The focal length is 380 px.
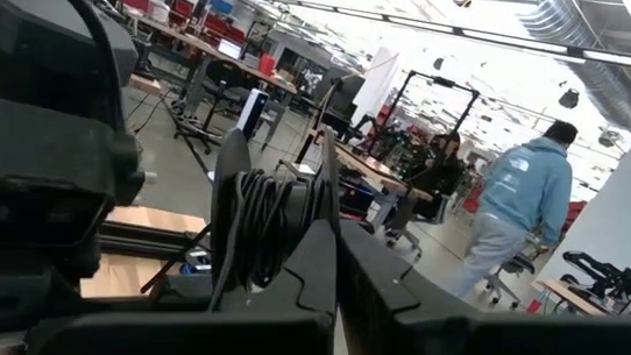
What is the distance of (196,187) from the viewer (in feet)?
10.323

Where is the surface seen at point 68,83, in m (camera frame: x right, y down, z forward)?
(-0.114, -0.044, 0.165)

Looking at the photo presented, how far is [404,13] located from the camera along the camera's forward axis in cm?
497.0

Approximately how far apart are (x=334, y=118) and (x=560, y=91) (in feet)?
10.029

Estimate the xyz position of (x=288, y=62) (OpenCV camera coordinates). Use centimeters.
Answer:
(-38.5, -159.2, 513.0)

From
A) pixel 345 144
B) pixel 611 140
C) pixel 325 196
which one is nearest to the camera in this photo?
pixel 325 196

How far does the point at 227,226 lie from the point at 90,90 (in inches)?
4.22

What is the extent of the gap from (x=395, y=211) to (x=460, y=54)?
264.4cm

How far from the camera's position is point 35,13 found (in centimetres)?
14.8

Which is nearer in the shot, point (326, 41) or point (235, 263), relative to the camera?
point (235, 263)

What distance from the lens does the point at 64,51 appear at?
15.8 cm

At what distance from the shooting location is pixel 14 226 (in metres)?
0.129

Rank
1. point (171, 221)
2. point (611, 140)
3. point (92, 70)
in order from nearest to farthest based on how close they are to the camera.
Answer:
point (92, 70) < point (171, 221) < point (611, 140)

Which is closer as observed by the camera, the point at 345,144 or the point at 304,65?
the point at 345,144

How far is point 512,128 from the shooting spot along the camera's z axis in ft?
16.834

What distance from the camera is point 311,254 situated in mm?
78

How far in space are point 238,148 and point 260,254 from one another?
4.0 cm

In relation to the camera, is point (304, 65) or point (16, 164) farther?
point (304, 65)

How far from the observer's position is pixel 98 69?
0.554ft

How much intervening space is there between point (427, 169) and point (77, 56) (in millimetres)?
3646

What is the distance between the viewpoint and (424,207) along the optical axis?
3716 mm

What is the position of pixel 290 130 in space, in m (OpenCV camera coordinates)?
(-0.357, -0.650, 5.192)

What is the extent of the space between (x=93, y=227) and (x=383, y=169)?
11.749 ft
